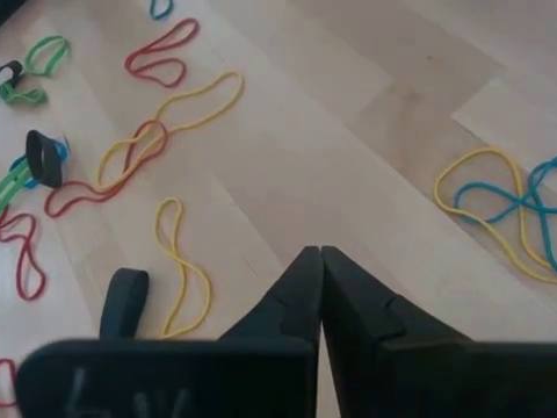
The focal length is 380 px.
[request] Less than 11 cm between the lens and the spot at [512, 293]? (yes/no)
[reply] No.
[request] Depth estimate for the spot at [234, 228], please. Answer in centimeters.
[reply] 26.6 cm.
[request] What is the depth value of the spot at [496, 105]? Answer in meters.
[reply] 0.227 m.
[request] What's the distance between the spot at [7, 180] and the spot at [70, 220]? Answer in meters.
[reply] 0.103 m.
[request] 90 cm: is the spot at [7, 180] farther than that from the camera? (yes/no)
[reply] No.
